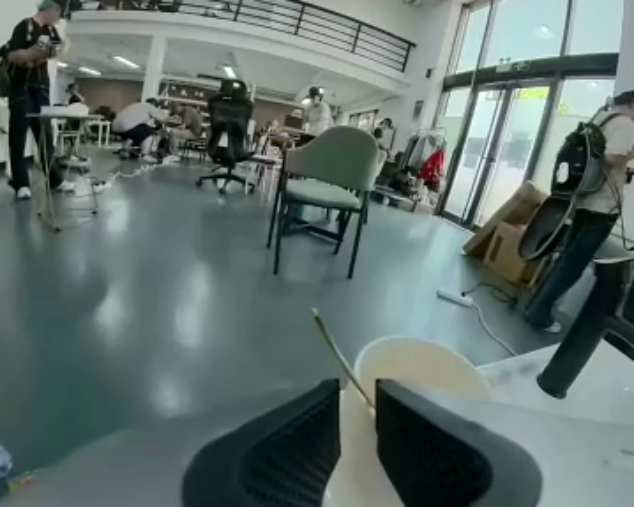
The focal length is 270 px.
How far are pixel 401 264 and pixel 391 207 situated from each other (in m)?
2.369

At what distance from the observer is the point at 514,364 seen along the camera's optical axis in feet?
0.884

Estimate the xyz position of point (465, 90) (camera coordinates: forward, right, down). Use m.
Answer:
(3.810, 2.540, -2.915)

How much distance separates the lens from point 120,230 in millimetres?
1517

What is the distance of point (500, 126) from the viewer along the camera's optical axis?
3.127 meters

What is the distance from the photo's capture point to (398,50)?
193.00 inches

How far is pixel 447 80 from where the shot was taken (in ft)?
13.724

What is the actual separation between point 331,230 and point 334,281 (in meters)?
0.842

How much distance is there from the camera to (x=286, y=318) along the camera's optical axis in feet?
3.610

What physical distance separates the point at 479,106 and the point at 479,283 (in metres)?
3.467

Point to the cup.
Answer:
(412,368)

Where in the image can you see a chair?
[324, 188]

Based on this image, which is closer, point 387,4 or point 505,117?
point 505,117

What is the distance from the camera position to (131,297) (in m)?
1.004

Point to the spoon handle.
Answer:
(329, 341)

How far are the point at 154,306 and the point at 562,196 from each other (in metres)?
2.100

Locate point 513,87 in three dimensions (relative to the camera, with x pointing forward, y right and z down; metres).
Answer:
(2.857, 2.774, -2.463)

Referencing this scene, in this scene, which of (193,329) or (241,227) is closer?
(193,329)

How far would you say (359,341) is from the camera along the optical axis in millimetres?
1039

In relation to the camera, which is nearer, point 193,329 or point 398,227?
point 193,329
